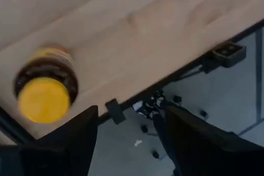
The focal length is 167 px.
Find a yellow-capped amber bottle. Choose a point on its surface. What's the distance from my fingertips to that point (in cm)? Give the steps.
Where the fingertips would meet: at (133, 114), depth ≈ 11.0 cm
Yellow-capped amber bottle: at (45, 91), depth ≈ 16.1 cm
Forward = object depth − fingertip depth = 16.1 − 11.0 = 5.1 cm
Right of the fingertips ≈ -8.1 cm
Down from the fingertips ≈ -1.2 cm
Distance = √(forward² + right² + down²) = √(5.1² + (-8.1)² + (-1.2)²) = 9.6 cm
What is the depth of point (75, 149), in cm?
6.3
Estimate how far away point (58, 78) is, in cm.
17.9
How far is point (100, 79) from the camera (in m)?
0.32
